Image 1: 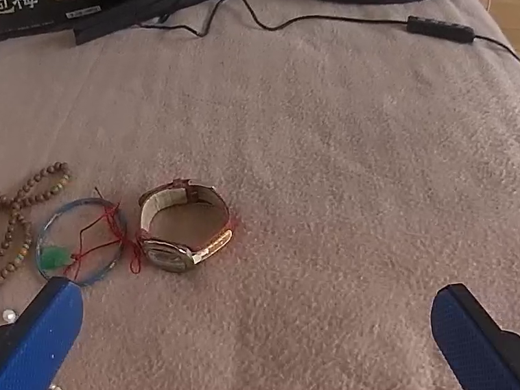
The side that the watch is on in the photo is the left.
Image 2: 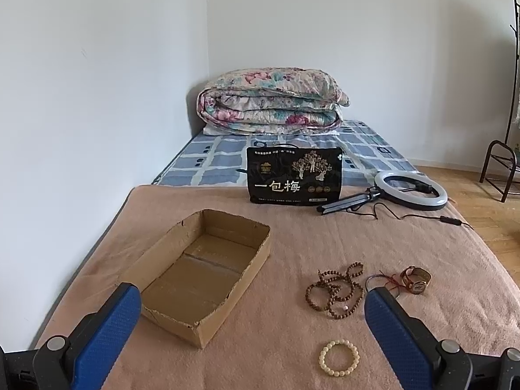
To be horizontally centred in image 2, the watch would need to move left.
